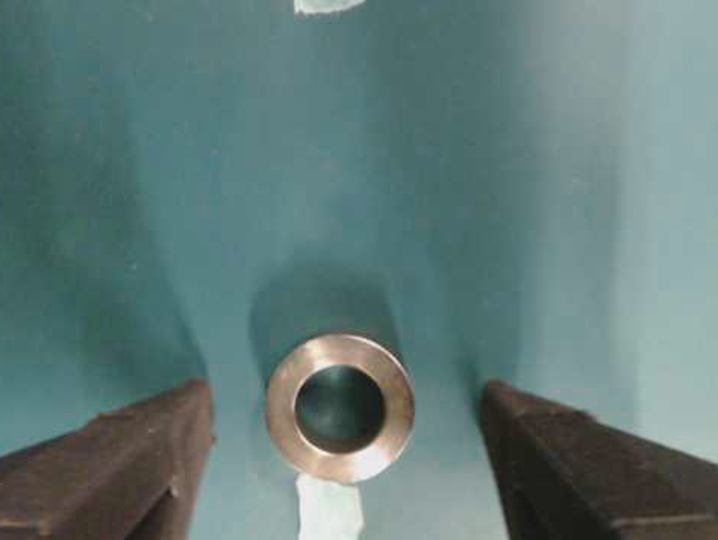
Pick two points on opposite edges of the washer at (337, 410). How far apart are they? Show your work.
Real size: about 2.4 cm
Opposite edges: (289, 459), (393, 355)
Apparent size = sqrt((393 - 289)^2 + (459 - 355)^2) = 147 px
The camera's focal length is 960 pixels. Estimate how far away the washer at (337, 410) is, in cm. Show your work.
Depth = focal length * real size / apparent size = 960 * 2.4 / 147 = 15.7 cm
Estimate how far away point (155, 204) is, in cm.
15.6
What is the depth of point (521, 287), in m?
0.159
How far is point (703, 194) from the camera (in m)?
0.157
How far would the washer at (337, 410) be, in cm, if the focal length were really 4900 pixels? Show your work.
Depth = focal length * real size / apparent size = 4900 * 2.4 / 147 = 80.0 cm
